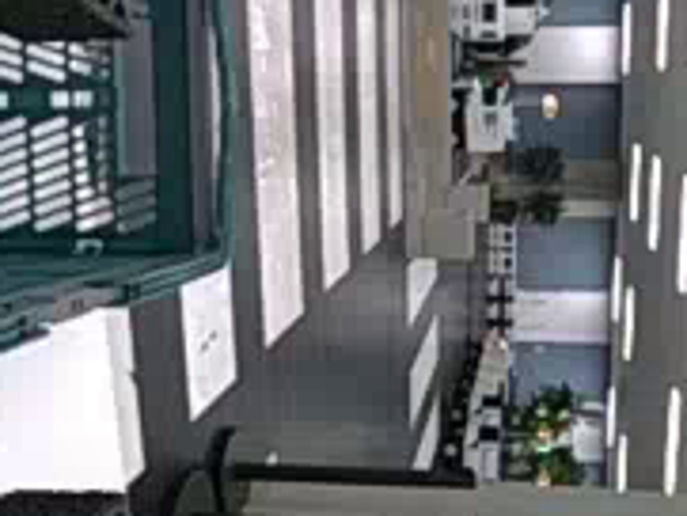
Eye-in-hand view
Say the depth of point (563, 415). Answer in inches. roughly 417.5in
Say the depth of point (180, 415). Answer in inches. roughly 103.1in
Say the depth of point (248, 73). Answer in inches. roughly 123.6in
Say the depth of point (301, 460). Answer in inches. roughly 155.1in
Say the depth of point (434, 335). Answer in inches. roughly 343.4in
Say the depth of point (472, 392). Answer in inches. roughly 409.9in
